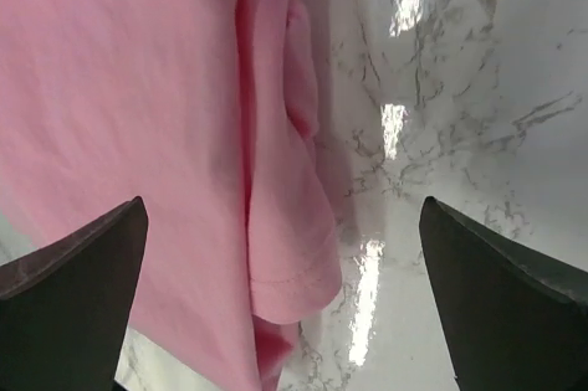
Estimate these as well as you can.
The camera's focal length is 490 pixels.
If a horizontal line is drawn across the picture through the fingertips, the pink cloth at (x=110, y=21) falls above it.
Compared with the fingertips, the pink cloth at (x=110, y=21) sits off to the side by 6.7 cm left.
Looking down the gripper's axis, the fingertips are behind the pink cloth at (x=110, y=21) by 7.8 cm.
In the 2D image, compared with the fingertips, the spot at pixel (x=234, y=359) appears lower.
